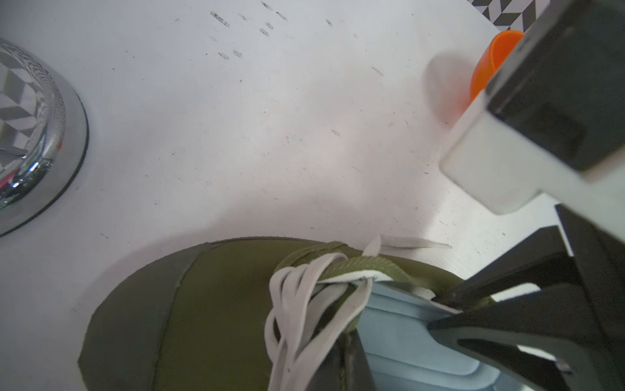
The distance between the lens and the point at 344,52 is 262 millimetres.
The range from the camera to the point at 218,88 is 211 millimetres.
As for the point at 345,25 and the point at 243,193, the farther away is the point at 345,25.
Seen from the camera, the point at 275,92 lies at a depth of 225 millimetres.
The z-distance from the camera to the point at 306,378 is 69 millimetres.
Relative to the camera, the point at 221,65 sits at a depth of 218 millimetres.
